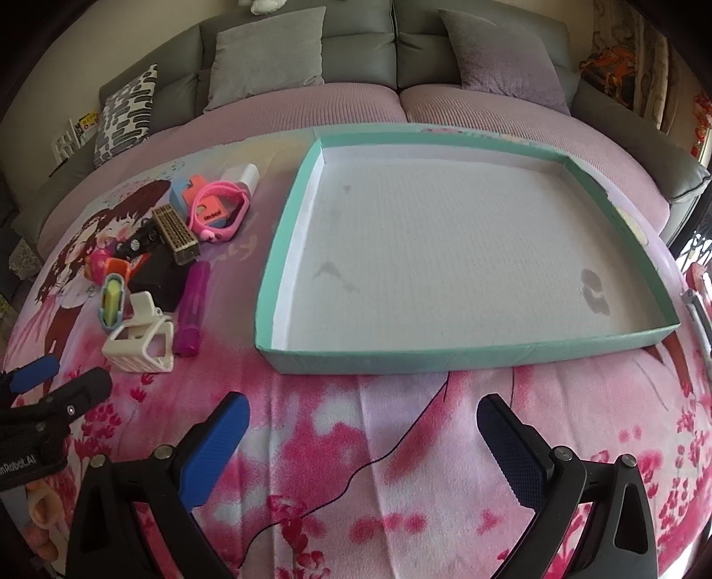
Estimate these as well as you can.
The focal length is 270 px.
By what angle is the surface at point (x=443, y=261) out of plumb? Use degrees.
88°
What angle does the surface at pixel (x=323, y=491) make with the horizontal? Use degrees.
0°
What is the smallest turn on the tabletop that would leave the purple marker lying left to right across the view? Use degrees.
80°
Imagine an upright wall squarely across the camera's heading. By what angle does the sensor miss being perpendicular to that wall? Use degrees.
39°
